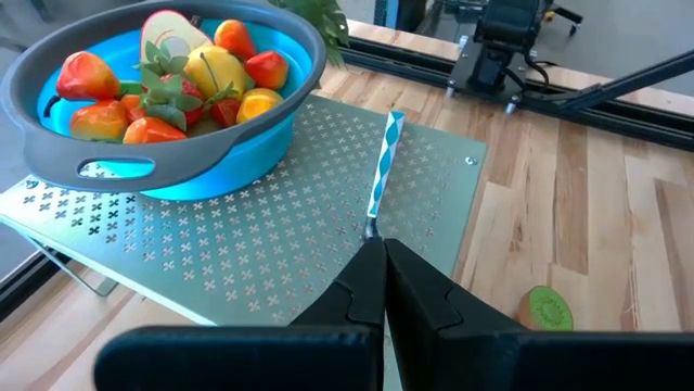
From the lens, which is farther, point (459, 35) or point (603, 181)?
point (459, 35)

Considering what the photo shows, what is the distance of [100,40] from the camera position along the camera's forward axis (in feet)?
0.890

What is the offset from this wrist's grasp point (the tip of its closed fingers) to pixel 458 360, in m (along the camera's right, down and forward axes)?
(0.006, 0.004, -0.059)

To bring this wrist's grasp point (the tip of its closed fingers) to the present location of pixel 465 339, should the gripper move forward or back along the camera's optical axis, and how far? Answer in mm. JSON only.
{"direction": "back", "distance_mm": 61}

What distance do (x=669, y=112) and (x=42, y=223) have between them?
0.826 meters

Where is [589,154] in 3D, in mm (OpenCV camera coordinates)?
(366, -67, 531)

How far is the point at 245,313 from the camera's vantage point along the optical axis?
200mm

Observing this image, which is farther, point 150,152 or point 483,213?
point 483,213

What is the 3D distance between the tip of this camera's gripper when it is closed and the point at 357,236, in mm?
128

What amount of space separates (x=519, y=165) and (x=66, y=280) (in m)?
0.587

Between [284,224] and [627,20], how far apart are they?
146.91 inches

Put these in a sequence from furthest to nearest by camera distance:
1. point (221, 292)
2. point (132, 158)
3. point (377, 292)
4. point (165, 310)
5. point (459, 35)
point (459, 35) > point (165, 310) > point (221, 292) > point (132, 158) > point (377, 292)

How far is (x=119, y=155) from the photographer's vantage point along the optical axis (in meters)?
0.167

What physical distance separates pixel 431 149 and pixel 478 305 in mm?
248

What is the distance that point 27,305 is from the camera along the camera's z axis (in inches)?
14.01

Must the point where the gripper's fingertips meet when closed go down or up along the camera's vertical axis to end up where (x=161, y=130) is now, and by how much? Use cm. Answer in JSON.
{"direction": "up", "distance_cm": 5.8}

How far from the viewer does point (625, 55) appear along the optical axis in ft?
8.004

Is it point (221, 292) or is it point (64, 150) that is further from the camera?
point (221, 292)

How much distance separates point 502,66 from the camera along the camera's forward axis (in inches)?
22.86

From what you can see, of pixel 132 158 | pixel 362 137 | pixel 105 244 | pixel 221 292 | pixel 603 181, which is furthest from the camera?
pixel 603 181

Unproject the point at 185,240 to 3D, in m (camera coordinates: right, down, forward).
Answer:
(-0.109, 0.028, 0.234)

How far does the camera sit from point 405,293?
0.252 feet

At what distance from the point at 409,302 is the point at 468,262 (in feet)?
1.166

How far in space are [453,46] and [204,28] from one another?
588 millimetres

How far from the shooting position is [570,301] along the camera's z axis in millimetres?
373

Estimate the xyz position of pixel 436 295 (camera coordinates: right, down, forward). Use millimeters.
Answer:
(17, 19, 69)

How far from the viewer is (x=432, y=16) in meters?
2.474
